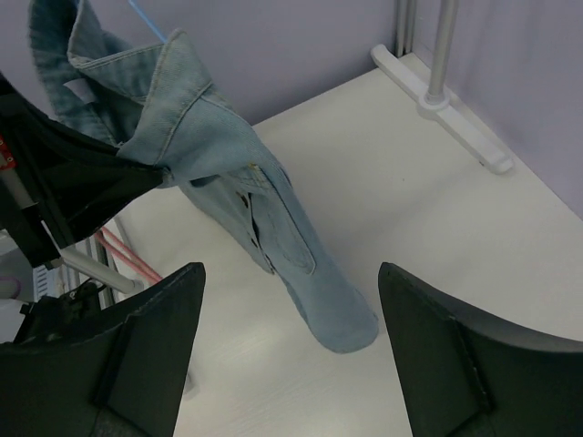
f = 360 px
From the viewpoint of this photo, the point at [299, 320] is 54.1 cm away.
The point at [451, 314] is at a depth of 8.9 cm.
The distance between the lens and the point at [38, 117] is 20.4 cm.
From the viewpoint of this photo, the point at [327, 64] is 72.1 cm away.
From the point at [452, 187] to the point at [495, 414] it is 58.4 cm.
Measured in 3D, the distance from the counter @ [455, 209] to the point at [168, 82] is 48.9 cm.
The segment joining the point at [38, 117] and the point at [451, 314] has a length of 23.5 cm.
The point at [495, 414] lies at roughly 6.6 cm from the camera.
